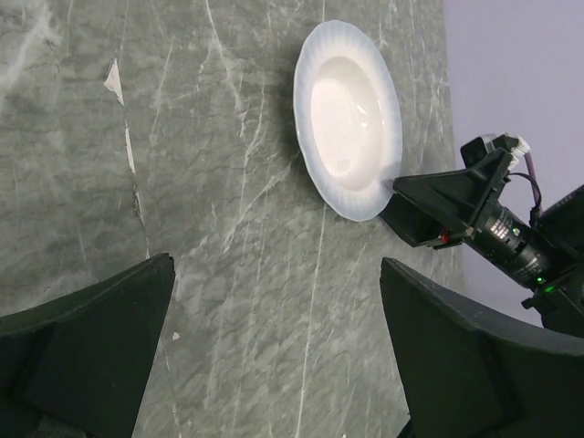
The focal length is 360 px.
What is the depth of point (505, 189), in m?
0.649
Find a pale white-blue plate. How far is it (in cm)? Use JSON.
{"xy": [348, 119], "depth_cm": 36.8}
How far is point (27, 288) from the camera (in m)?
0.175
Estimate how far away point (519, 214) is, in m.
0.641
